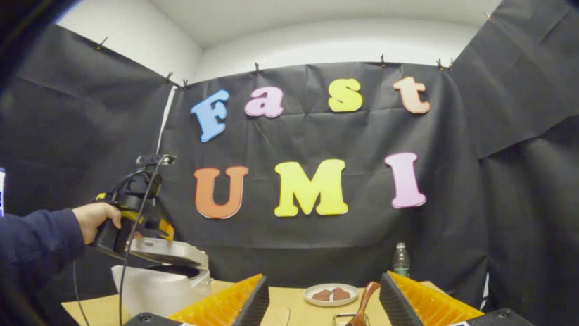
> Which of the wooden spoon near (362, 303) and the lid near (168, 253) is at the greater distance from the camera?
the lid
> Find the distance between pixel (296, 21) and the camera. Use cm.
200.1 cm
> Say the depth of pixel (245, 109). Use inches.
51.9 in
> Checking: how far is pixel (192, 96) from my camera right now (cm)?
136.7 cm
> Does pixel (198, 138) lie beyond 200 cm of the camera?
no
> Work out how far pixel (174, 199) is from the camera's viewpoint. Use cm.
113.4 cm
